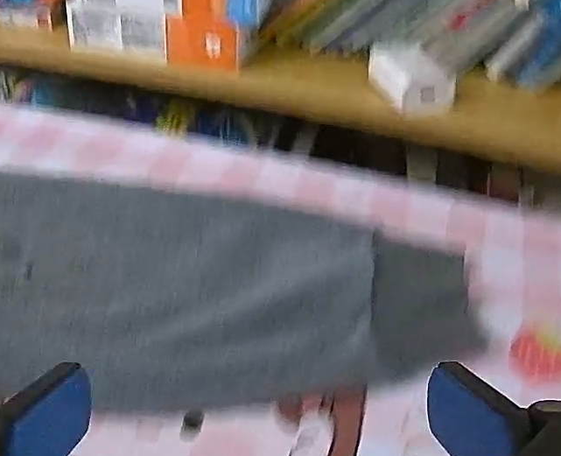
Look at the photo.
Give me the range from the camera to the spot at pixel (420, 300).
The camera is 13.4 inches from the spot at pixel (420, 300).
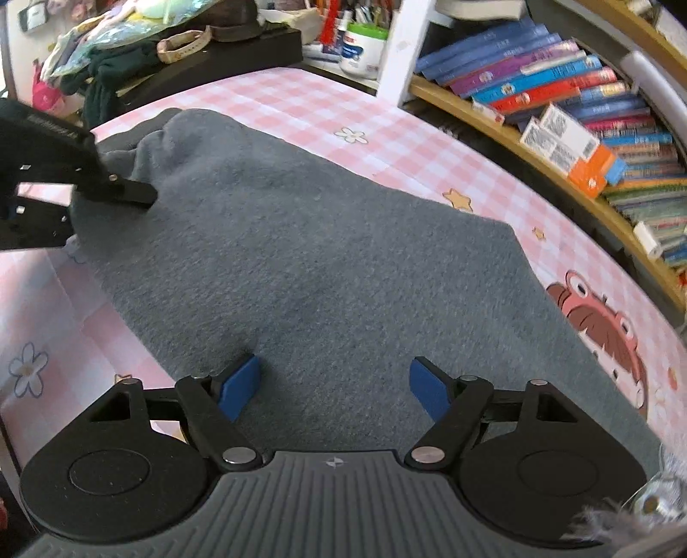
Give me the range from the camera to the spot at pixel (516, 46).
The camera is 12.2 inches from the spot at pixel (516, 46).
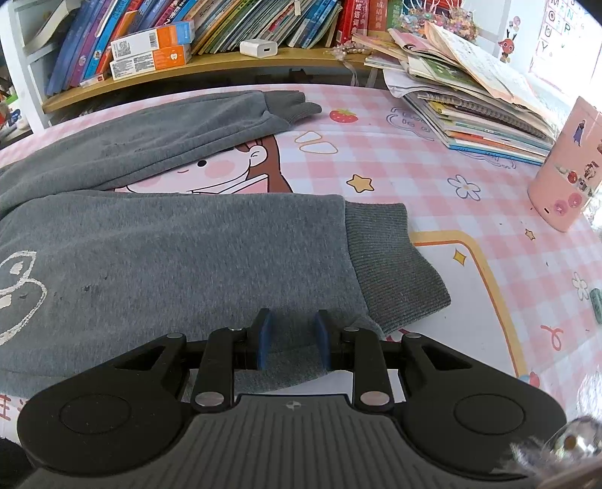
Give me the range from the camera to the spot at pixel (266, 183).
The camera is 9.6 inches from the spot at pixel (266, 183).
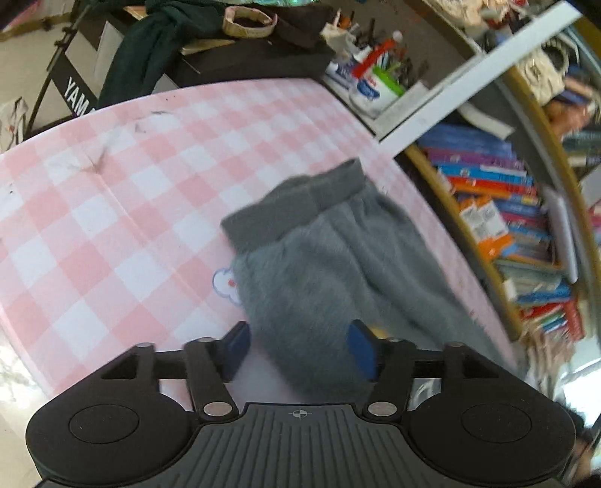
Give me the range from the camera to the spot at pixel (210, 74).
The camera is 10.4 inches from the spot at pixel (210, 74).
